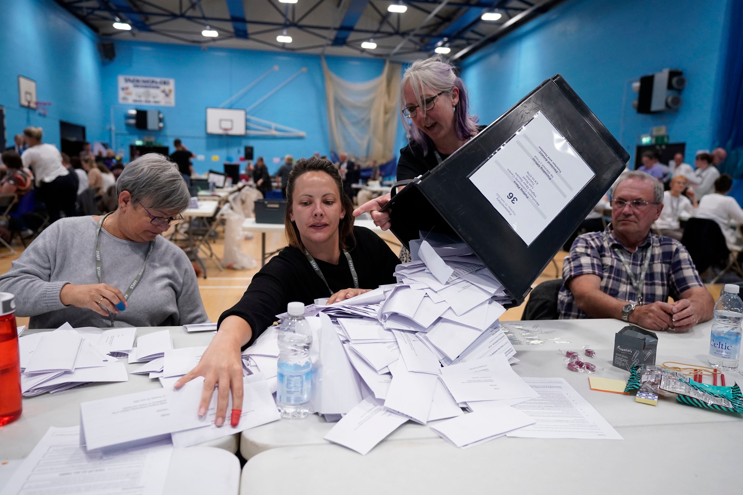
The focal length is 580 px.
Q1. What's the as-the-crow-flies distance from the staff lanyard at (99, 269) to the black ballot box at (516, 186) in m? Leave out the unit.
A1. 1.21

Q2. What's the camera depth reading for the staff lanyard at (99, 269) in m? Leave out the unit.
A2. 1.70

Q3. is the black ballot box at (516, 186) further away than 2.4 metres from cam
Yes or no?
A3. no

Q4. Find the real distance, not the image one, between the spot at pixel (464, 179) and the white plastic water bottle at (294, 364). Answer in m. Leave out the unit.
A4. 0.55

Q5. How far is the white plastic water bottle at (294, 364) from where the picture was taken in m? Leave out the unit.
A5. 1.12

Q6. Looking at this photo, what's the depth of the spot at pixel (373, 383) in m? Leave out the unit.
A6. 1.17

